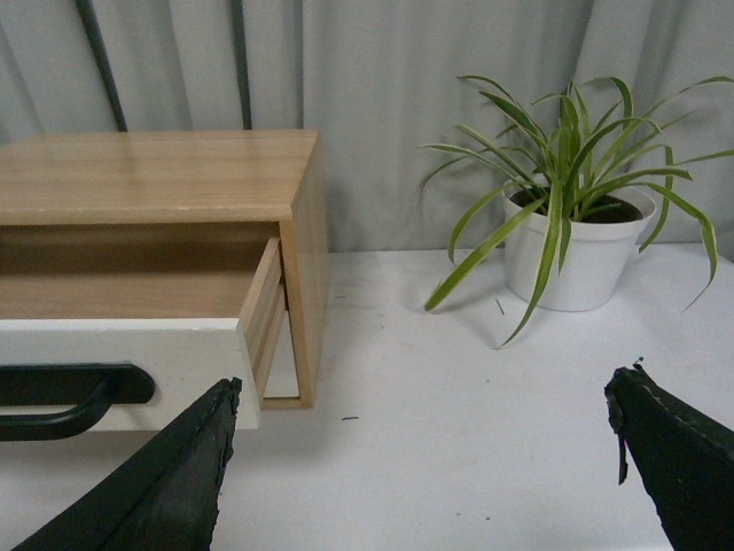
larger camera distance the point at (414,427) or the point at (223,77) = point at (223,77)
distance from camera to the point at (109,403) (centimeters) = 24.2
the point at (362,79) depth estimate (centimeters) = 57.3
